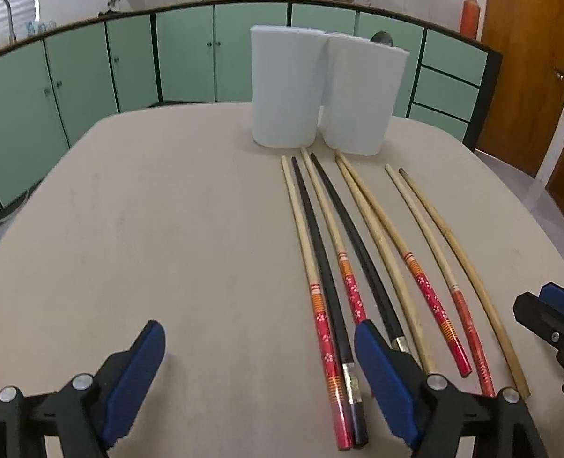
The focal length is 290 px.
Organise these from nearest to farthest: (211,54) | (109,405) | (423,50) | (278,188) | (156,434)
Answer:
1. (109,405)
2. (156,434)
3. (278,188)
4. (423,50)
5. (211,54)

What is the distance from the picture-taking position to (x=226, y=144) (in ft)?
0.941

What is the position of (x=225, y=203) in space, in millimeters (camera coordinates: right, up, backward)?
(-42, 19, -212)

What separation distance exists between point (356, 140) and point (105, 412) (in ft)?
0.967

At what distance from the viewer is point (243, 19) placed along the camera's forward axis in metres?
1.342

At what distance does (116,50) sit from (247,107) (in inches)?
60.84

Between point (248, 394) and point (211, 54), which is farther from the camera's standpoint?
point (211, 54)

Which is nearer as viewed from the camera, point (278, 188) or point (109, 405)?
point (109, 405)

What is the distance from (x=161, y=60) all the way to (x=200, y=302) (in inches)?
81.54

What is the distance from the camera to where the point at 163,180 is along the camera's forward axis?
0.231m

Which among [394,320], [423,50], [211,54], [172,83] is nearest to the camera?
[394,320]

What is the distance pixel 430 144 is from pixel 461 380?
0.324 meters

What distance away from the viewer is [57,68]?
2.959 feet

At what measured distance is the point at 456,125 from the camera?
53.93 inches

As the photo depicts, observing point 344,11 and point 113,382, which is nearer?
point 113,382

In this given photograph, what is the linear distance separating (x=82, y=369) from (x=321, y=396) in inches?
4.72

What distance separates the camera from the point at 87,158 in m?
0.265

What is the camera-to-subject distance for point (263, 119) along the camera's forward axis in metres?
0.267

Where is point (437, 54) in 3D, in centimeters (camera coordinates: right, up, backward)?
(83.8, 93.8, -115.4)

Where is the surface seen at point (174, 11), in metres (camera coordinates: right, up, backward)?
(-0.649, 1.423, -1.362)

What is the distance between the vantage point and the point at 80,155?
0.272 metres

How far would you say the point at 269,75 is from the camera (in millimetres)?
233

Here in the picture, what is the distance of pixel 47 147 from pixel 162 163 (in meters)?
1.320
